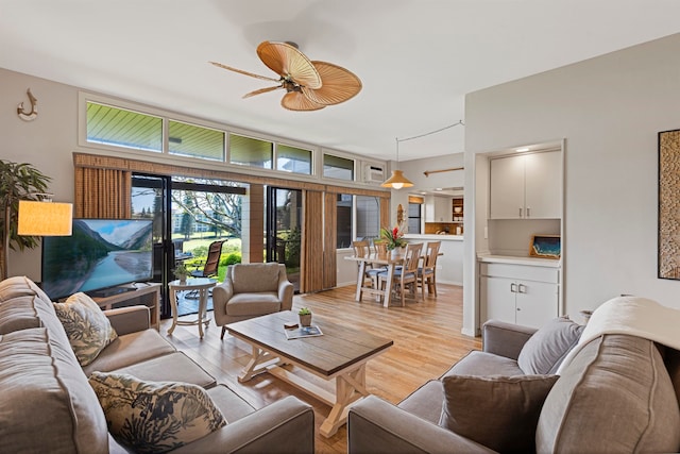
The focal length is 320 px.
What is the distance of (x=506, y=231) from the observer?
4129mm

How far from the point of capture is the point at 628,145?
110 inches

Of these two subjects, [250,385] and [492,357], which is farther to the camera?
[250,385]

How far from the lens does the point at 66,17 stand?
2357mm

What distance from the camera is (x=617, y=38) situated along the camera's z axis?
263 centimetres

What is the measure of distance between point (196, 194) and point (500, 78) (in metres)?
4.93

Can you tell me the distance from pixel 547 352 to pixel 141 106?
474 centimetres

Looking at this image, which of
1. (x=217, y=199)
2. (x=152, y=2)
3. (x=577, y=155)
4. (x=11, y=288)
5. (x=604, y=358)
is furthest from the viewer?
(x=217, y=199)

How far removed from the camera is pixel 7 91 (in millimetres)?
3162

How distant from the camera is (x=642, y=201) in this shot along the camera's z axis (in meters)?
2.72

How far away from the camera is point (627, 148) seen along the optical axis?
280cm

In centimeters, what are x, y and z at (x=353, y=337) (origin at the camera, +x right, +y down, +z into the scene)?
(10, 82, 239)

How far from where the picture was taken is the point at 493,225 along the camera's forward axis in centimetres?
411

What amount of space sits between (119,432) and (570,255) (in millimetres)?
3598

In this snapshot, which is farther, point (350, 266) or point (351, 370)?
point (350, 266)

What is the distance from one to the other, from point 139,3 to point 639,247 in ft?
14.1

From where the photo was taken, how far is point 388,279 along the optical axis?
16.7 ft

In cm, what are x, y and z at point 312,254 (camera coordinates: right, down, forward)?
(-51, 52, 605)

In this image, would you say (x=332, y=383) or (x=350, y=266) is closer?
(x=332, y=383)

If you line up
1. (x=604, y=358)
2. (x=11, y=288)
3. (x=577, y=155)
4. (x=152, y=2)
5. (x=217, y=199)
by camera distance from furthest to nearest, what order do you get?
(x=217, y=199), (x=577, y=155), (x=152, y=2), (x=11, y=288), (x=604, y=358)

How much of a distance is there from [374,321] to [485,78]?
3.13m

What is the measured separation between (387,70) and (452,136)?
8.92 ft

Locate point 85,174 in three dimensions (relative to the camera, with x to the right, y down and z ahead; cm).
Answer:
(-280, -57, 354)
